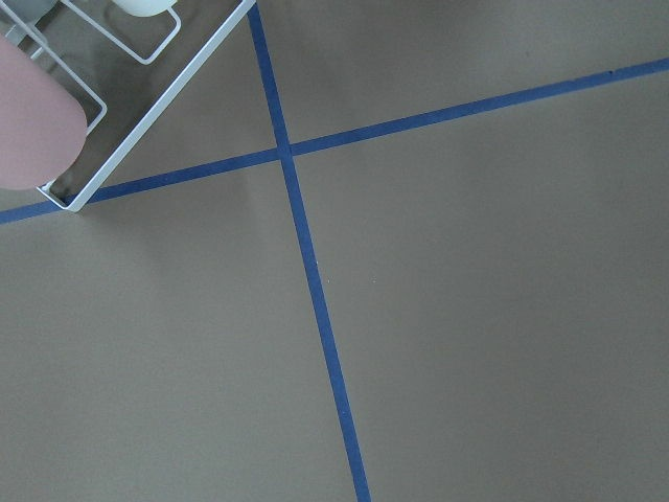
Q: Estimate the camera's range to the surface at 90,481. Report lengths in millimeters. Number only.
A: 376
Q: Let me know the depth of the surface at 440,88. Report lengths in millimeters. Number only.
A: 393
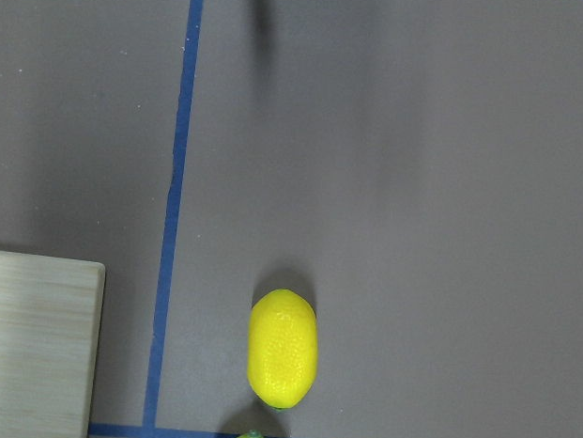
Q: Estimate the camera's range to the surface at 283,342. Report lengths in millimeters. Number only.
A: 302
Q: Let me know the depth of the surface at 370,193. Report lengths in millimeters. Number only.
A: 346
